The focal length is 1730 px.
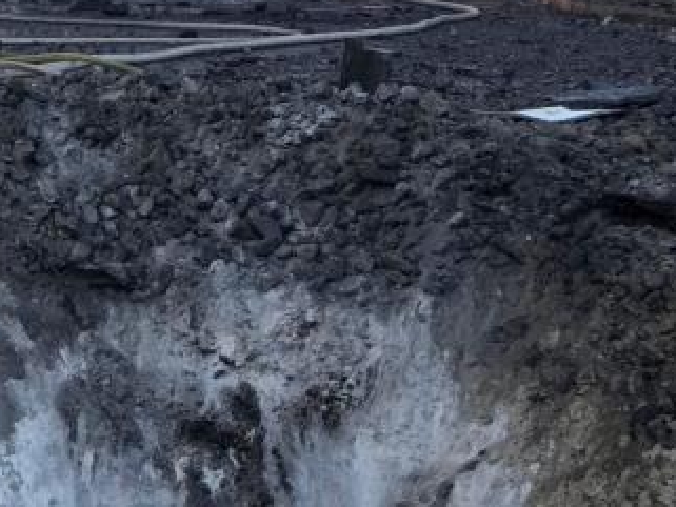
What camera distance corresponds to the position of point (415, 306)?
8.18m

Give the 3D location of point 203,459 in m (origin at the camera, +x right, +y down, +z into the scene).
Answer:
(-0.63, 0.98, 8.14)

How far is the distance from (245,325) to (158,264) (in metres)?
0.61

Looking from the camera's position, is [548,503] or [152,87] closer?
[548,503]

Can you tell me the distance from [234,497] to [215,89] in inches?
103

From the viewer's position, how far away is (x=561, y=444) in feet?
24.0

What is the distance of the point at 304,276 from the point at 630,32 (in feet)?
29.6

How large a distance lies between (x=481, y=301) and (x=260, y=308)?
3.62 ft

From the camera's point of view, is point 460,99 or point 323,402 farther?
point 460,99

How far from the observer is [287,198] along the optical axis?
8.85 m

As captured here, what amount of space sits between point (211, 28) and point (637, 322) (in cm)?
802

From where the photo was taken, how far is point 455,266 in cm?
821

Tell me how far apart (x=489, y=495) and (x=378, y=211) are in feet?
6.09

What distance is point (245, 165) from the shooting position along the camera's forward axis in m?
9.08

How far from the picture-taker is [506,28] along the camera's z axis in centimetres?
1664

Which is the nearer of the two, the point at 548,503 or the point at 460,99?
the point at 548,503

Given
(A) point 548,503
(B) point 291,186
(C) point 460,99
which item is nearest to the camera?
(A) point 548,503

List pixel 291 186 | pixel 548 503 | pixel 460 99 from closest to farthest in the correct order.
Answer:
pixel 548 503 < pixel 291 186 < pixel 460 99

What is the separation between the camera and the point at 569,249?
317 inches

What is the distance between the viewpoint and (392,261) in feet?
27.4

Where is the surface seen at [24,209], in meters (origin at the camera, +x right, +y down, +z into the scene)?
(-1.61, -0.23, 8.83)

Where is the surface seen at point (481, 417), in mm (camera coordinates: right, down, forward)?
(621, 721, 7674)

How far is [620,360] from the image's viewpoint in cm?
743
